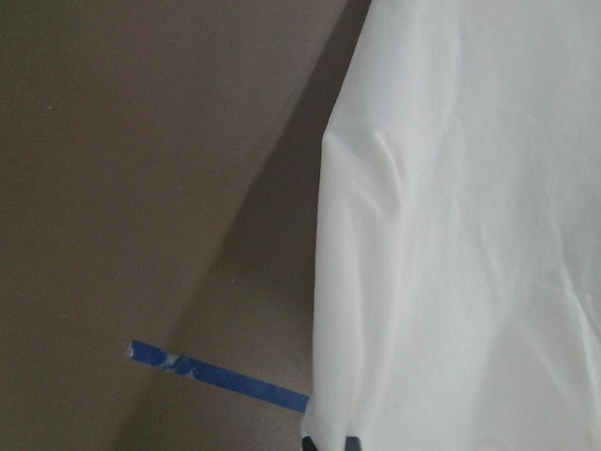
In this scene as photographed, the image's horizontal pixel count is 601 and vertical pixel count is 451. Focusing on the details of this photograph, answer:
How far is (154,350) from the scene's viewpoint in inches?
9.12

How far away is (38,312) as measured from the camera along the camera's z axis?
0.218m

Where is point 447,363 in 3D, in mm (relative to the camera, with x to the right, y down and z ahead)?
(88, 81, 262)

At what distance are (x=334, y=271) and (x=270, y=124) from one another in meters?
0.095

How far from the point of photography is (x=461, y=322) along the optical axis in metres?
0.266

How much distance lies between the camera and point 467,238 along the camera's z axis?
268mm

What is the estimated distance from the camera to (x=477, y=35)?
0.266 m

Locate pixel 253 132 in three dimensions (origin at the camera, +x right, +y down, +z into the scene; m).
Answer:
(-0.026, -0.052, 0.236)

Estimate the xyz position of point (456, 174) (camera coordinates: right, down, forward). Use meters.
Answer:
(0.094, -0.033, 0.265)

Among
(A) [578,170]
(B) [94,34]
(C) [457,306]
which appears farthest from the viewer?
(A) [578,170]

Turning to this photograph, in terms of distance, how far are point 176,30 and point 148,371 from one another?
0.179 metres

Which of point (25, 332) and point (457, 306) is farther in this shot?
point (457, 306)

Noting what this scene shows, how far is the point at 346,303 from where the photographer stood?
0.180 metres

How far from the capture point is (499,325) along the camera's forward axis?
276 millimetres

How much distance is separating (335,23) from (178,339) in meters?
0.192

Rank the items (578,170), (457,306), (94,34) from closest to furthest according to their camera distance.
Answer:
(94,34), (457,306), (578,170)

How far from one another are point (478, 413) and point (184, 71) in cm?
26.3

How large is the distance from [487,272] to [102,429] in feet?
0.782

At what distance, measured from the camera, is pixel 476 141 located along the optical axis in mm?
270

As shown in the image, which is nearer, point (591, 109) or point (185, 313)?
point (185, 313)

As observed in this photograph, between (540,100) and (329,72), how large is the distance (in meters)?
0.143

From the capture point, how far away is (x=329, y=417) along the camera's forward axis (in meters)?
0.148

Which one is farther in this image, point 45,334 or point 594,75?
point 594,75
